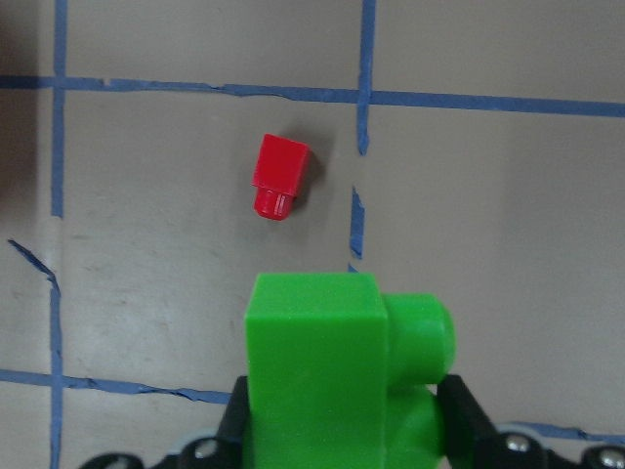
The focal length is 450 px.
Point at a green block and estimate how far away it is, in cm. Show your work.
Location: (344, 359)
Endpoints: (249, 371), (445, 371)
Apparent span = 445 − 249 = 196 px
True span ≈ 5.9 cm
Depth = focal length × true span ÷ apparent span = 450 × 5.9 ÷ 196 = 13.5 cm
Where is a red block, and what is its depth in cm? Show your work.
Location: (283, 156)
Endpoints: (267, 217), (288, 140)
Apparent span = √((288 − 267)² + (217 − 140)²) = 80 px
True span ≈ 5.5 cm
Depth = focal length × true span ÷ apparent span = 450 × 5.5 ÷ 80 = 30.9 cm
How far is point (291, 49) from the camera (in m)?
0.34
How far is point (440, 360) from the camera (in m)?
0.14
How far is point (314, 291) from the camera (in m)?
0.14
